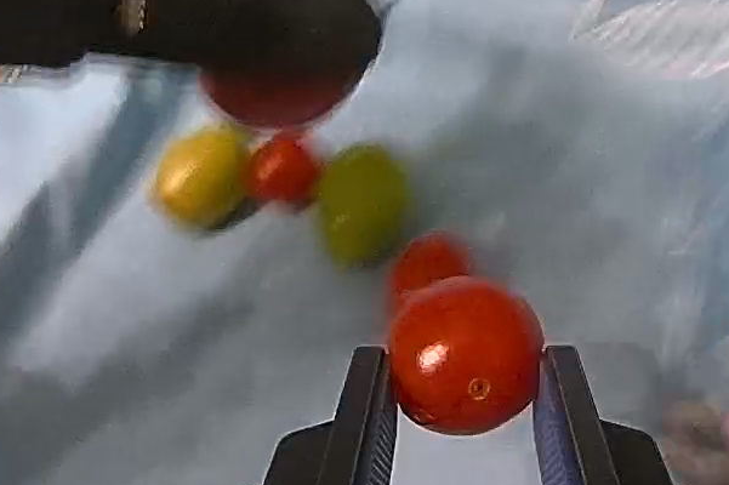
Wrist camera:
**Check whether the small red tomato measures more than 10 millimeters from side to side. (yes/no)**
yes

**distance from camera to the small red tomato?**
It's 112 millimeters away.

